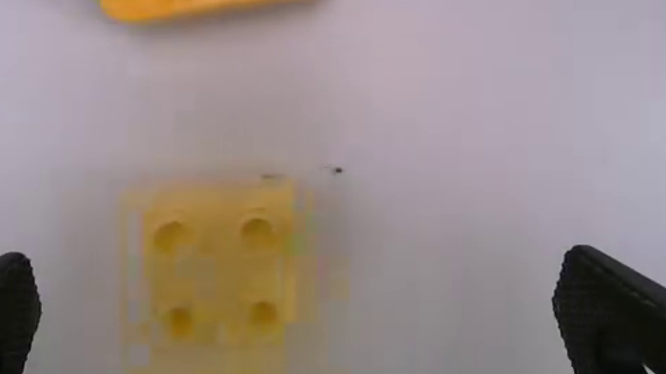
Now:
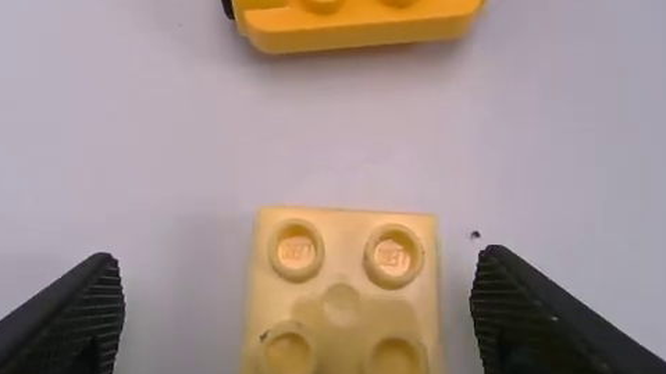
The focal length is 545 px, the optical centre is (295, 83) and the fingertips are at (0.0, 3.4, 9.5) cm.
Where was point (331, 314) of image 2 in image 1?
[207, 287]
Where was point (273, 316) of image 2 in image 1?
[156, 294]
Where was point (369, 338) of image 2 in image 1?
[242, 304]
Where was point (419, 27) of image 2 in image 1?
out of view
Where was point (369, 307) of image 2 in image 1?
[238, 279]
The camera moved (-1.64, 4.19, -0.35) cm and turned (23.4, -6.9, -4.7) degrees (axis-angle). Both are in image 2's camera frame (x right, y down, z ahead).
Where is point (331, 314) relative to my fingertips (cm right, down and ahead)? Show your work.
Match in image 1: (207, 287)
Lens distortion: small
Corrected for the turn = (207, 287) rotated by (-23.4, 6.9, 4.7) degrees = (227, 592)
Disparity in y = 592 - 314 = 278 px
Pixels from centre = 592 - 83 = 509 px
Depth = (focal length * move down - pixels from centre * move ahead) / disparity = (545 * 4.19 - 509 * (-0.35)) / 278 = (2283.55 - (-178.15)) / 278 = 2461.7 / 278 = 8.9 cm
Right of the camera = (x - centre x) * depth / focal length = (331 - 295) * 8.9 / 545 = 0.6 cm
Down from the camera = (y - centre y) * depth / focal length = (314 - 83) * 8.9 / 545 = 3.8 cm
From the fingertips = (right, down, depth) - fingertips = (0.6, 3.8, 8.9) - (0.0, 3.4, 9.5) = (0.6, 0.4, -0.6) cm
Is that point where the fingertips would close? yes
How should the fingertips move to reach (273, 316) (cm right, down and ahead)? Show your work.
Match in image 1: (156, 294)
Lens distortion: small
Corrected for the turn = (156, 294) rotated by (-23.4, 6.9, 4.7) degrees = (163, 592)
Disparity in y = 592 - 316 = 276 px
Pixels from centre = 592 - 83 = 509 px
Depth = (focal length * move down - pixels from centre * move ahead) / disparity = (545 * 4.19 - 509 * (-0.35)) / 276 = (2283.55 - (-178.15)) / 276 = 2461.7 / 276 = 8.9 cm
Right of the camera = (x - centre x) * depth / focal length = (273 - 295) * 8.9 / 545 = -0.4 cm
Down from the camera = (y - centre y) * depth / focal length = (316 - 83) * 8.9 / 545 = 3.8 cm
From the fingertips = (right, down, depth) - fingertips = (-0.4, 3.8, 8.9) - (0.0, 3.4, 9.5) = (-0.4, 0.4, -0.6) cm
Is that point where the fingertips would close? yes
